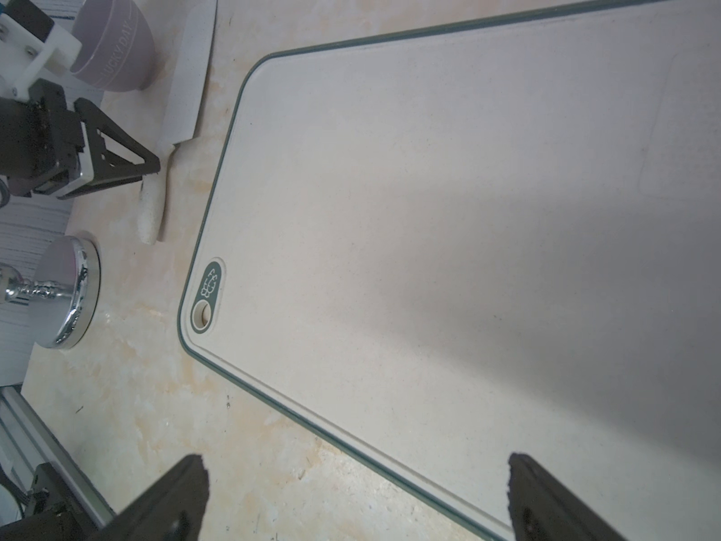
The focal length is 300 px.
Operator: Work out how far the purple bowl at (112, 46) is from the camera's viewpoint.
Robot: Approx. 0.352 m
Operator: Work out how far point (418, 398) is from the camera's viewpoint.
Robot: Approx. 0.189 m
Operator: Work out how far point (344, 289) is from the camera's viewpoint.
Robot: Approx. 0.226 m
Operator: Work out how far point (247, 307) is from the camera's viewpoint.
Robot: Approx. 0.269 m
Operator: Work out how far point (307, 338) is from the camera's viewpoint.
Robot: Approx. 0.235 m
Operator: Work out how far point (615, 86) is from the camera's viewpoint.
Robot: Approx. 0.168 m
